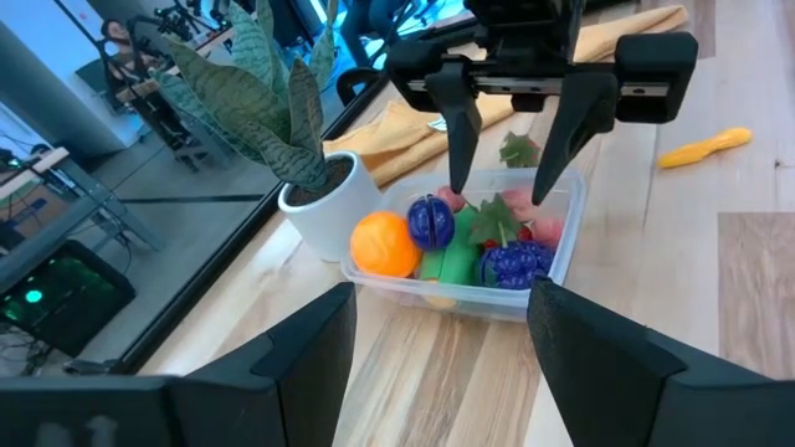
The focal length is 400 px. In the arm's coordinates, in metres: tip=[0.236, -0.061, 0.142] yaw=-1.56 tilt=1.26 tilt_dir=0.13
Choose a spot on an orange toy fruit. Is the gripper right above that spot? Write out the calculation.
Orange toy fruit: at (384, 243)
Where the gripper would land: below the picture
Error right in the picture ≈ -0.061 m
Error up in the picture ≈ 0.150 m
Picture right, in the arm's axes = (cos(yaw), sin(yaw)) = (cos(-1.56), sin(-1.56)) = (0.011, -1.000)
Picture up, in the arm's axes = (-sin(yaw), cos(yaw)) = (1.000, 0.011)
Move = error right × picture right + error up × picture up = -0.061 × (0.011, -1.000) + 0.150 × (1.000, 0.011) = (0.149, 0.063) m
Target = tip + move = (0.236, -0.061) + (0.149, 0.063) = (0.385, 0.002) m
Length of the move = √(0.149² + 0.063²) = 0.162 m
Lined up (within 0.02 m)? 0.162 ≥ 0.02, so no
